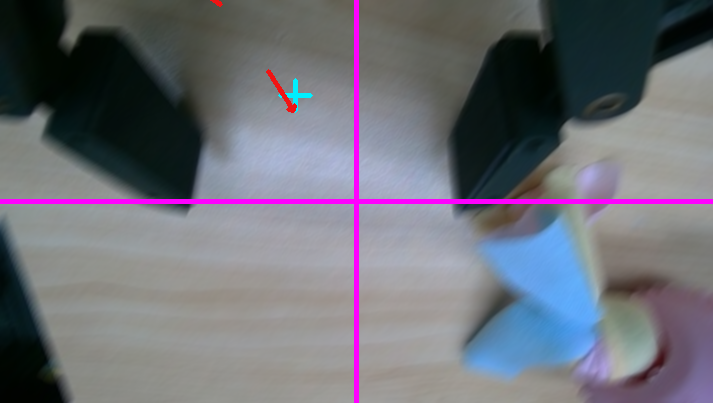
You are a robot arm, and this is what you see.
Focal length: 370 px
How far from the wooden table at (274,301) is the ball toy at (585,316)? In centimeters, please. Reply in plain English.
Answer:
The 3D distance between the ball toy at (585,316) and the wooden table at (274,301) comes to 9.7 centimeters.
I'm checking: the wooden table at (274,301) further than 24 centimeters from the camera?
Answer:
no
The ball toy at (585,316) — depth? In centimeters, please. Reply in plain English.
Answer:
From where the picture was taken, the ball toy at (585,316) is about 9.6 centimeters away.
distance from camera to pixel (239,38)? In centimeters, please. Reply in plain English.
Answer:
Seen from the camera, pixel (239,38) lies at a depth of 9.0 centimeters.
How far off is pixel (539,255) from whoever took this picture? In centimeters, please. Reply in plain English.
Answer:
Relative to the camera, pixel (539,255) sits at a depth of 8.9 centimeters.
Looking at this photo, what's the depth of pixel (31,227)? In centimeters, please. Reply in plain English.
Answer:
The camera sees pixel (31,227) at a depth of 11.6 centimeters.
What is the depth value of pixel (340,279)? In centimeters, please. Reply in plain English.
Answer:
Looking through the camera, pixel (340,279) is about 12.6 centimeters away.
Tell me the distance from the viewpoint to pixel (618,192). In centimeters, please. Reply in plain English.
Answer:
In camera coordinates, pixel (618,192) has a depth of 11.1 centimeters.
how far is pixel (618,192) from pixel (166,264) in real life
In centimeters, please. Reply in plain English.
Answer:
Taking depth into account, pixel (166,264) and pixel (618,192) are 14.6 centimeters apart.
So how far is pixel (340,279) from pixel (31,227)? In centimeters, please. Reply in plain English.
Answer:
Pixel (31,227) lies at a distance from pixel (340,279) of about 10.1 centimeters.
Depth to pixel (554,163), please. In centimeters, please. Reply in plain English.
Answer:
The z-distance from the camera to pixel (554,163) is 10.6 centimeters.
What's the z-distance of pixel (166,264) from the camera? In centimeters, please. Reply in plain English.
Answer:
In camera coordinates, pixel (166,264) has a depth of 12.3 centimeters.
